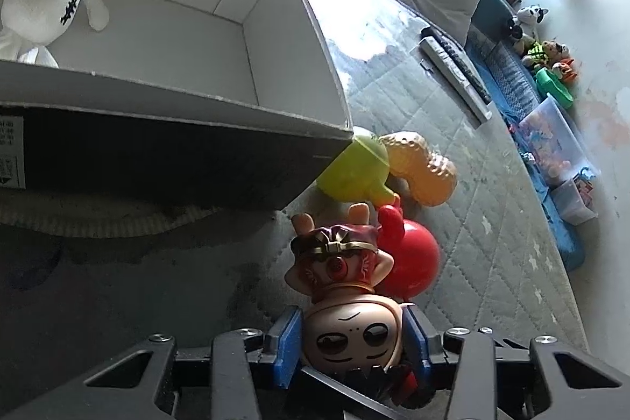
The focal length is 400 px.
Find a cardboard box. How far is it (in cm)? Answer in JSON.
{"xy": [262, 112], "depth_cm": 15.4}
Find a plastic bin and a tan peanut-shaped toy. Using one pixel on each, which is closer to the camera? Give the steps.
Plastic bin: pixel (558, 153), depth ≈ 172.5 cm
Tan peanut-shaped toy: pixel (429, 175), depth ≈ 31.4 cm
Compare the depths: 31.4 < 172.5
Closer: tan peanut-shaped toy
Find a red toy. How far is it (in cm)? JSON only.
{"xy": [414, 250], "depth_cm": 23.1}
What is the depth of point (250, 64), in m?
0.28
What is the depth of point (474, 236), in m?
0.39
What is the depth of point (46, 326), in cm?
12.3
